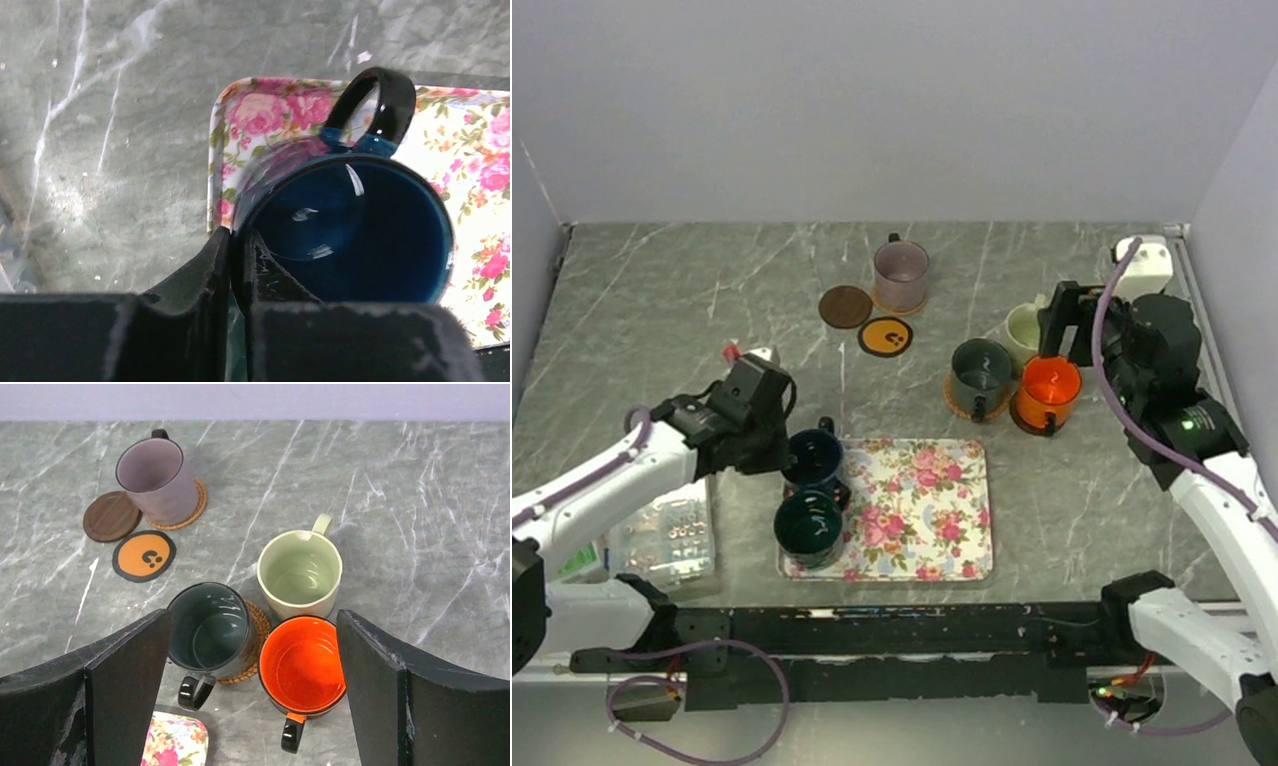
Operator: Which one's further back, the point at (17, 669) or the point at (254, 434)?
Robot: the point at (254, 434)
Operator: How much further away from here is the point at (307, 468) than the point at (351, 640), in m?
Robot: around 0.399 m
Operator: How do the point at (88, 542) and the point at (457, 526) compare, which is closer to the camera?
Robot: the point at (457, 526)
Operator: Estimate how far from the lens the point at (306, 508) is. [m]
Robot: around 0.492 m
